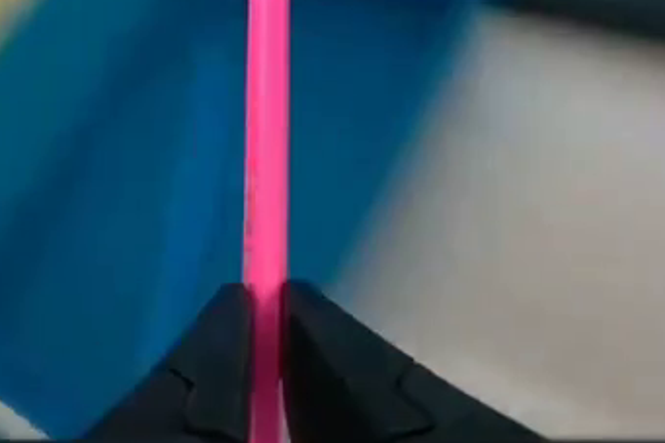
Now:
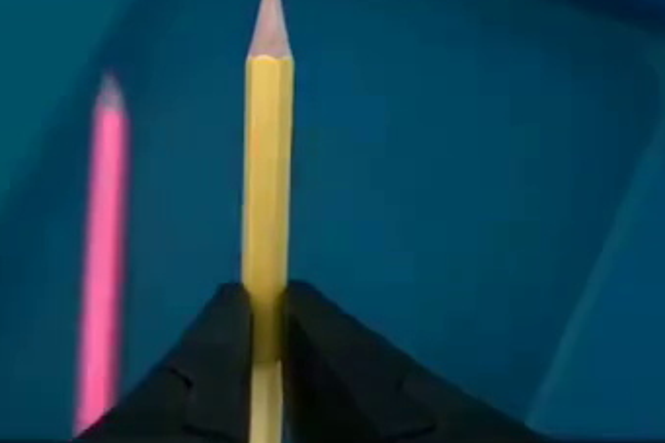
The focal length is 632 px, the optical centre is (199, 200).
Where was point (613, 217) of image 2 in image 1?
[430, 115]
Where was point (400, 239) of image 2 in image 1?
[302, 135]
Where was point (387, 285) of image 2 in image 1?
[292, 161]
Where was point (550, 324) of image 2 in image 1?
[391, 177]
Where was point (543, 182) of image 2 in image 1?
[389, 99]
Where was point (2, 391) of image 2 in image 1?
[55, 233]
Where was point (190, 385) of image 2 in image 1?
on the gripper
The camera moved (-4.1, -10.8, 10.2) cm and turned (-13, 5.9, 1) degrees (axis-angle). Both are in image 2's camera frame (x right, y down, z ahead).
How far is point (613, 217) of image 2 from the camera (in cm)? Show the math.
In image 1: (430, 115)
Lens distortion: small
With the camera's turn undone = (430, 115) rotated by (13, -5.9, -1) degrees = (367, -37)
Disparity in y = -37 - 217 = -254 px
Pixels from centre = -37 - 200 = -237 px
Depth = (focal length × move down - pixels from centre × move ahead) / disparity = (632 × (-10.8) - (-237) × 10.2) / (-254) = (-6825.6 - (-2417.4)) / (-254) = -4408.2 / (-254) = 17.4 cm
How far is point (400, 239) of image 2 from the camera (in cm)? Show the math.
In image 1: (302, 135)
Lens distortion: small
With the camera's turn undone = (302, 135) rotated by (13, -5.9, -1) degrees = (237, -16)
Disparity in y = -16 - 239 = -255 px
Pixels from centre = -16 - 200 = -216 px
Depth = (focal length × move down - pixels from centre × move ahead) / disparity = (632 × (-10.8) - (-216) × 10.2) / (-255) = (-6825.6 - (-2203.2)) / (-255) = -4622.4 / (-255) = 18.1 cm
